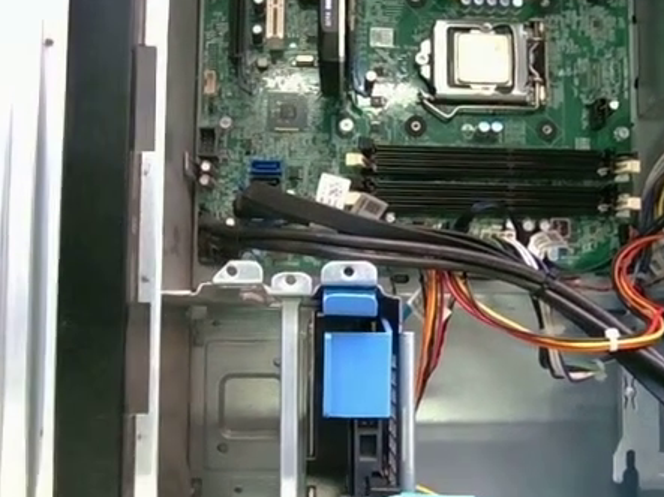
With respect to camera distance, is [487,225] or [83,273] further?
[487,225]

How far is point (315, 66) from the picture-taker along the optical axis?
339mm

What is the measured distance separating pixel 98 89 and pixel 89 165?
2.2 centimetres

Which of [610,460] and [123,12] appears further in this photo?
[610,460]

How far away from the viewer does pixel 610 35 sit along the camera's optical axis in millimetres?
345

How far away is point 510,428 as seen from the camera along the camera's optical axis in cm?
33.1

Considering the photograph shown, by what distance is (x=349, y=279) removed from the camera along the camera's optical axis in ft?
0.594

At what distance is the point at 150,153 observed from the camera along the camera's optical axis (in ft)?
0.580

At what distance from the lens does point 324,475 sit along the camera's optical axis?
7.11 inches

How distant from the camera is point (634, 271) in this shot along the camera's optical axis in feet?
1.030

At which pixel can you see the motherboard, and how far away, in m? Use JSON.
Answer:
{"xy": [471, 74], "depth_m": 0.335}

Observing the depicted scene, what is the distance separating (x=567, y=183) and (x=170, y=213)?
0.703ft

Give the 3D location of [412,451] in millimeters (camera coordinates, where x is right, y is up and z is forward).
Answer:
(26, -66, 187)

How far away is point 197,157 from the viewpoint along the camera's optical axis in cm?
32.7

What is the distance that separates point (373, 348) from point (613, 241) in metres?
0.212

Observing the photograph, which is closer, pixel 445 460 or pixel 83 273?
pixel 83 273

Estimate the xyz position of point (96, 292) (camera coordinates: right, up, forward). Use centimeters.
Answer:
(-6.5, -1.2, 16.5)

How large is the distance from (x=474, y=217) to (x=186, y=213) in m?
0.149
